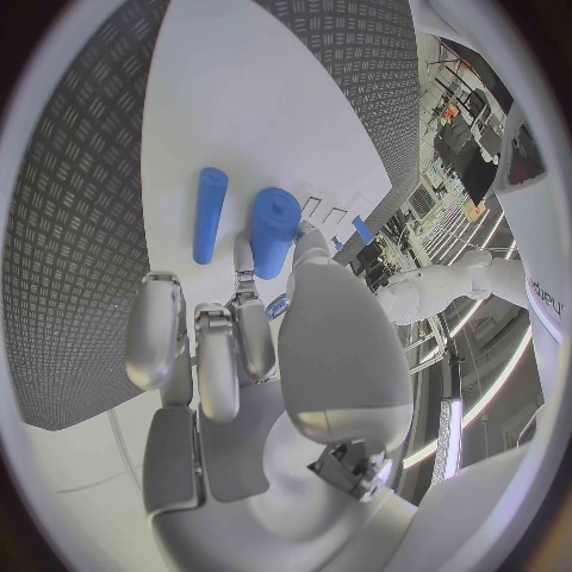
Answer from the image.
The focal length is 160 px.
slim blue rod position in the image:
(209, 215)
